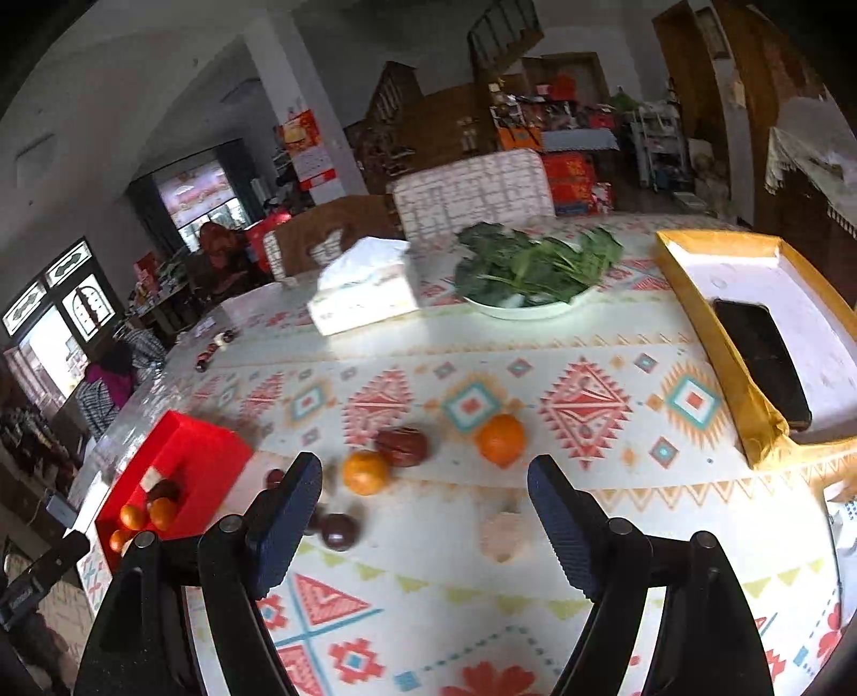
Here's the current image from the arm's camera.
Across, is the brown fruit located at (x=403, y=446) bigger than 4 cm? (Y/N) N
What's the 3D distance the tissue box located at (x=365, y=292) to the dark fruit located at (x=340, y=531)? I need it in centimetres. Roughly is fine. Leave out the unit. 29
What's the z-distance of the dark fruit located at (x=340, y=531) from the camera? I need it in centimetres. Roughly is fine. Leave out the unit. 19
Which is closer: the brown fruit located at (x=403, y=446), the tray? brown fruit
